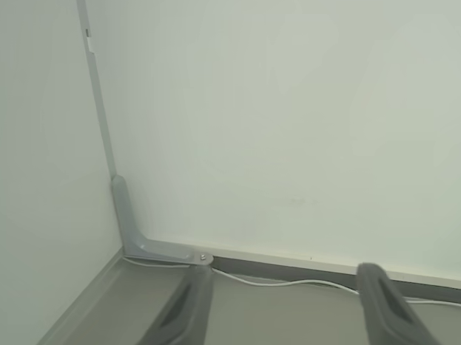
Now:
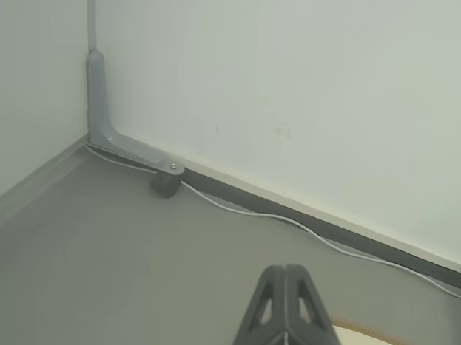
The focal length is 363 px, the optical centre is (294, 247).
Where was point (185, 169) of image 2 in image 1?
[214, 257]
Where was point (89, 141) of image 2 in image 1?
[124, 253]
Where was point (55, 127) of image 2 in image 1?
[93, 249]
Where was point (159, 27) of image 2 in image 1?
[167, 141]
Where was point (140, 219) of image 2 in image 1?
hidden
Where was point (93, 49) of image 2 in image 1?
[115, 175]
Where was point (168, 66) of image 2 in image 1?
[181, 171]
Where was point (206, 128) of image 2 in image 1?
[226, 216]
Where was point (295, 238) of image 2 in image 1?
[332, 299]
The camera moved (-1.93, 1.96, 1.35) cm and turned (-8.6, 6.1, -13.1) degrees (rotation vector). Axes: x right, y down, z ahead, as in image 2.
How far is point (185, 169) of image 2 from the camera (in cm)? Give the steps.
In image 1: (214, 257)
Lens distortion: small
Without the rotation = (214, 257) rotated by (8.6, -6.1, 13.1) degrees = (178, 178)
Parallax in y = 178 − 169 = 9 px, too small to triangulate
Estimated depth ≈ 81.6 cm
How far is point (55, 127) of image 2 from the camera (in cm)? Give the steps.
In image 1: (93, 249)
Lens distortion: too large to triangulate
Estimated depth ≈ 64.2 cm
